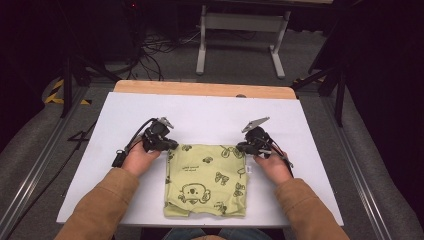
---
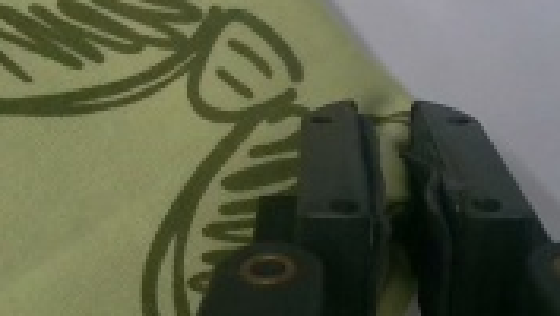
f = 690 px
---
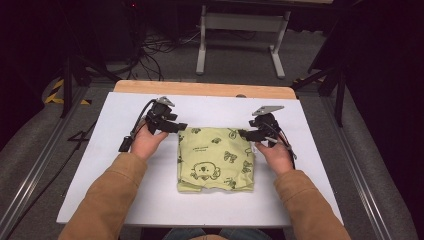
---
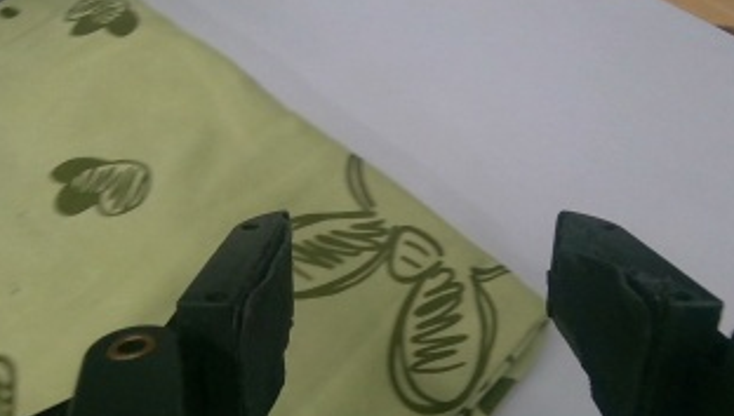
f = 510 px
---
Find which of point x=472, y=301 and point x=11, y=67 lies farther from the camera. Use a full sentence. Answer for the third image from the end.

Between point x=11, y=67 and point x=472, y=301, the one that lies farther from the camera is point x=11, y=67.

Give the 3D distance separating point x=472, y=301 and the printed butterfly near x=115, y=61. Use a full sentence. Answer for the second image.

Taking depth into account, point x=472, y=301 and the printed butterfly near x=115, y=61 are 9.2 cm apart.

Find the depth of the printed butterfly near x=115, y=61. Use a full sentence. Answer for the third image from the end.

The distance from the camera to the printed butterfly near x=115, y=61 is 14.3 cm.

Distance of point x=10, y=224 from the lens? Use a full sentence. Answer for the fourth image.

The z-distance from the camera to point x=10, y=224 is 17.6 cm.

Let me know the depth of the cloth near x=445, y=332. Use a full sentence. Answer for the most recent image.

The cloth near x=445, y=332 sits 15.5 cm from the camera.

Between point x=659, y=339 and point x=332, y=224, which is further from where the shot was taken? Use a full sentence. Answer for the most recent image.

From the camera's viewpoint, the farther of point x=332, y=224 and point x=659, y=339 is point x=332, y=224.

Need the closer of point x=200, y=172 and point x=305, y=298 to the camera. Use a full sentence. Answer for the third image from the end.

Depth-wise, of point x=200, y=172 and point x=305, y=298, the nearer is point x=305, y=298.

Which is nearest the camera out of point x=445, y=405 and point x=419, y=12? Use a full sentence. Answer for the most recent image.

Between point x=445, y=405 and point x=419, y=12, the one that comes first in depth is point x=445, y=405.

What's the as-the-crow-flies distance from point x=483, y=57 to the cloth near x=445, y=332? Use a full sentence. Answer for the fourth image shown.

The estimated distance from the cloth near x=445, y=332 to point x=483, y=57 is 12.4 cm.

